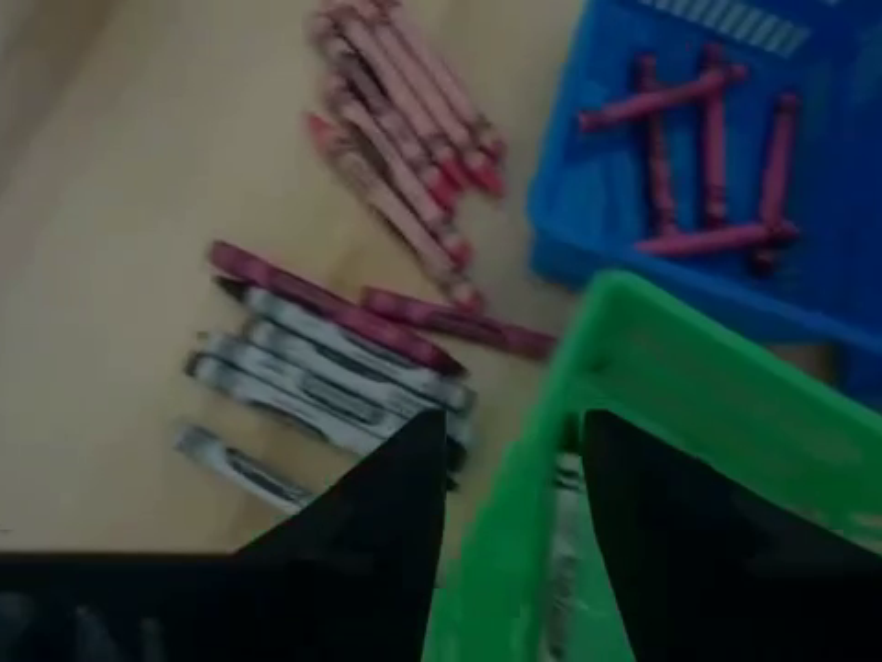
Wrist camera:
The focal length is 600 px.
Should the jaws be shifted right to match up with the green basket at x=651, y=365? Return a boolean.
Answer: True
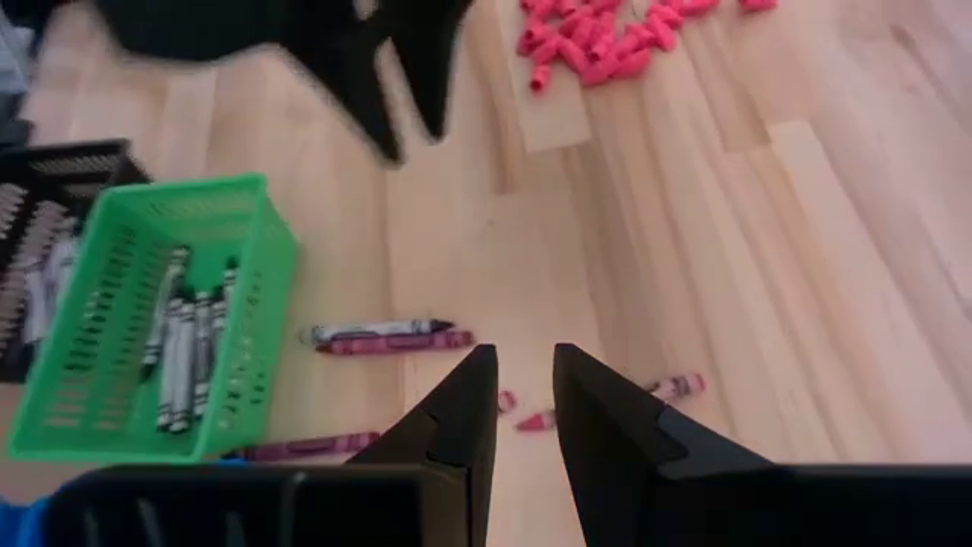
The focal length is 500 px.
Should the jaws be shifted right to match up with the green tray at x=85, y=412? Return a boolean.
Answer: False
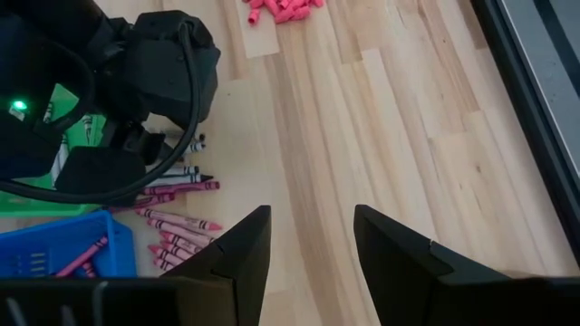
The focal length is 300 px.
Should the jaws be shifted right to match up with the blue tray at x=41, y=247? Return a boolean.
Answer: False
